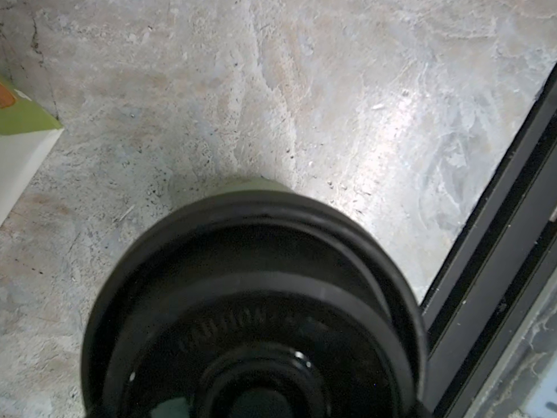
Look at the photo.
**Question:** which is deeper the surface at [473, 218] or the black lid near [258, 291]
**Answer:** The farther one is the surface at [473, 218].

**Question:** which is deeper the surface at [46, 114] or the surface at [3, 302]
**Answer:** The farther one is the surface at [3, 302].

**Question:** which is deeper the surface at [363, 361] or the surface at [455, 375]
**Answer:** The farther one is the surface at [455, 375].

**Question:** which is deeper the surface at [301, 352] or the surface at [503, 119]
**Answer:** The farther one is the surface at [503, 119].

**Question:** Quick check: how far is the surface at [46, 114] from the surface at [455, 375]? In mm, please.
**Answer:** That's roughly 267mm.

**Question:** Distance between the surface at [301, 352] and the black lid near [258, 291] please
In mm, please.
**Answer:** It comes to 15mm.

